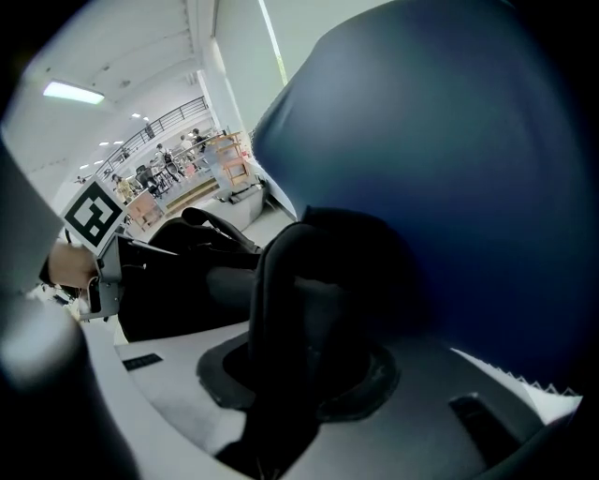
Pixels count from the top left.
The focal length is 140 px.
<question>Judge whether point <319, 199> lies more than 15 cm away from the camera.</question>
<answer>yep</answer>
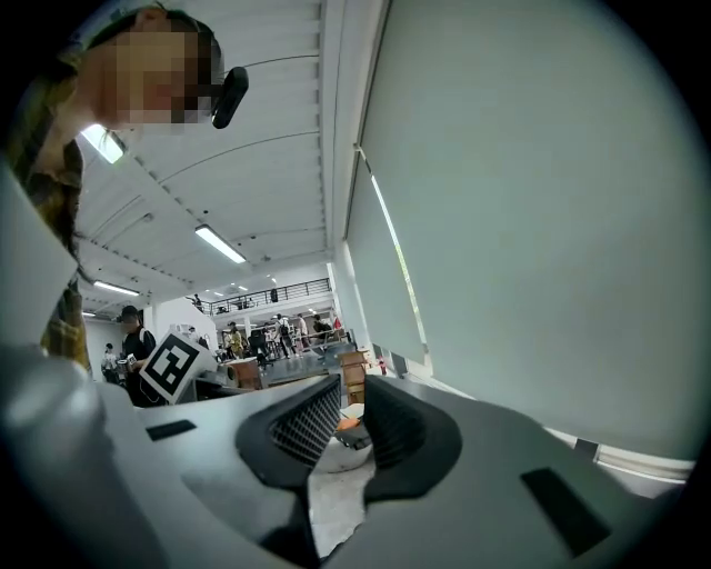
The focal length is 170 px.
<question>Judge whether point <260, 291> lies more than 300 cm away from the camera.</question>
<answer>yep</answer>
